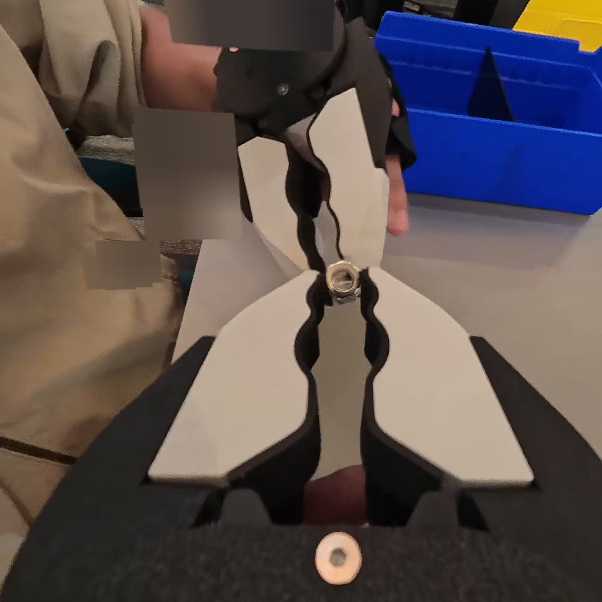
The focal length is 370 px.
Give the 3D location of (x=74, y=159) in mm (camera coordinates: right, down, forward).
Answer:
(-187, -121, 342)

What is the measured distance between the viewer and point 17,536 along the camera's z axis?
0.839 ft

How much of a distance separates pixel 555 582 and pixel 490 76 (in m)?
0.525

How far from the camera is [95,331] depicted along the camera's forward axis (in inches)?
12.71

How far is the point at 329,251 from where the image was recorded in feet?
1.134

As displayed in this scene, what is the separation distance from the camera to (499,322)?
32.1cm

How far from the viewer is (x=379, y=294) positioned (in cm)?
11.0

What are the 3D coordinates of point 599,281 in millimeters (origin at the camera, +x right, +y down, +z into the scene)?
(310, -21, 347)

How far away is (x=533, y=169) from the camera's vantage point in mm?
353

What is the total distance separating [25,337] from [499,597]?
320 millimetres

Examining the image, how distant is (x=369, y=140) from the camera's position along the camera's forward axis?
0.161 metres

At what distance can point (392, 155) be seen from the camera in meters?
0.183

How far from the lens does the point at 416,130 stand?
338mm

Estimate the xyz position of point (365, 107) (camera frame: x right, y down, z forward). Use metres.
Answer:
(0.031, -0.087, 0.163)
